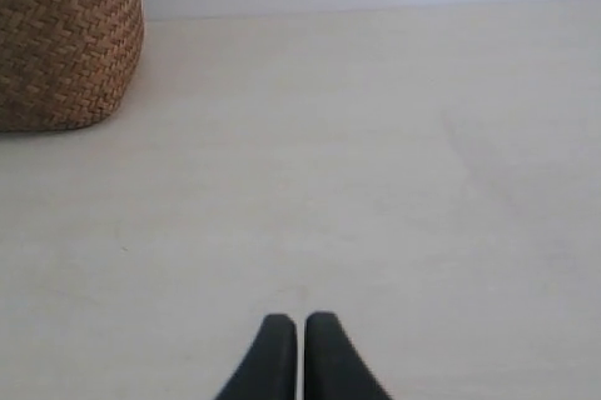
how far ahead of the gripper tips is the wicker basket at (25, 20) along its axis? approx. 31.8 cm
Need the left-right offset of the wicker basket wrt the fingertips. 17.8 cm left
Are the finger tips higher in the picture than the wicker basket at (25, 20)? no
